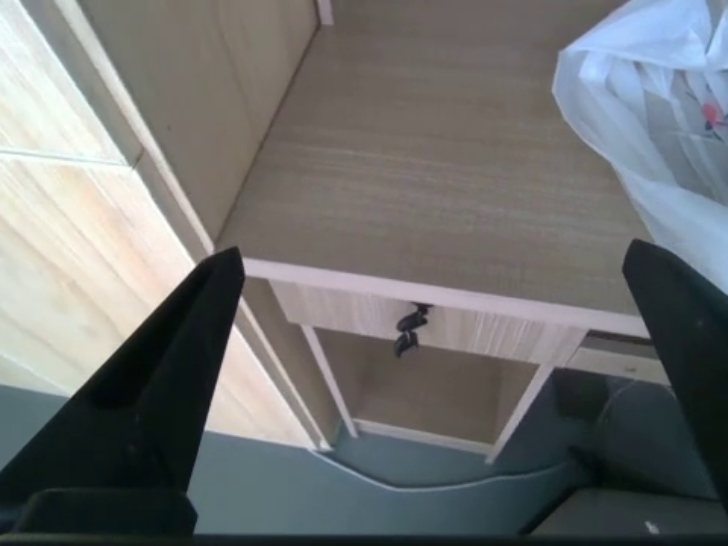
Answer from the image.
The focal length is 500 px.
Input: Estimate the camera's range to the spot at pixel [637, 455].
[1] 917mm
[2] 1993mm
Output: 1
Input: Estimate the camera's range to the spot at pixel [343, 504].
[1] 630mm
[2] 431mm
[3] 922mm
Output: 3
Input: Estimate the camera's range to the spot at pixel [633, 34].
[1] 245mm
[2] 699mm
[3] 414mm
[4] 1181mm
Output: 3
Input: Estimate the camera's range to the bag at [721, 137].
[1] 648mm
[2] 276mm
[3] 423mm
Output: 3
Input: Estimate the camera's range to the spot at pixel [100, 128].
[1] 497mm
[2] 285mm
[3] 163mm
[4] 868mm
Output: 2
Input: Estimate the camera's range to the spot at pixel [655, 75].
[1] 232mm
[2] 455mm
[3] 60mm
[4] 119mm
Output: 2
